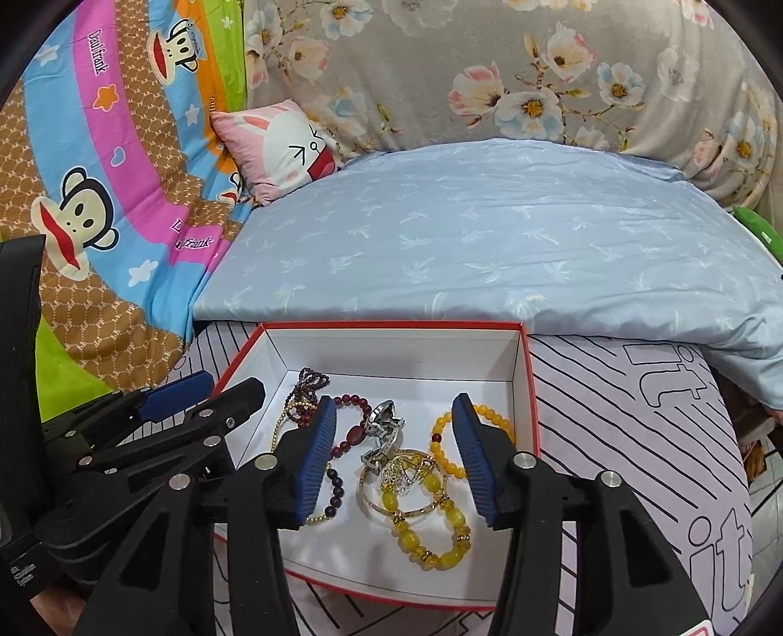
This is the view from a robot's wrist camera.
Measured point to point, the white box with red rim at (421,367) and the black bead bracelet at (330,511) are 13.6 cm apart.
